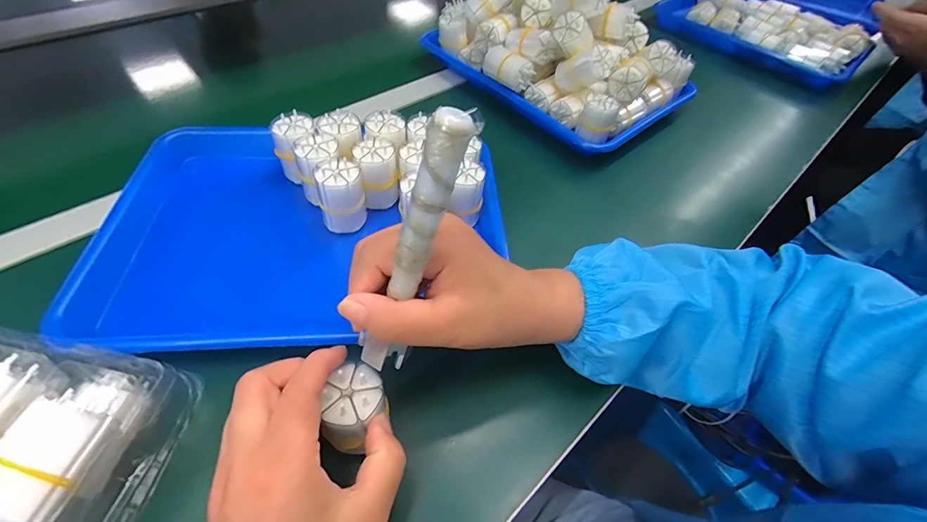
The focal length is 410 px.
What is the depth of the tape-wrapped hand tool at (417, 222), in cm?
19.7
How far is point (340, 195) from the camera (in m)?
0.34
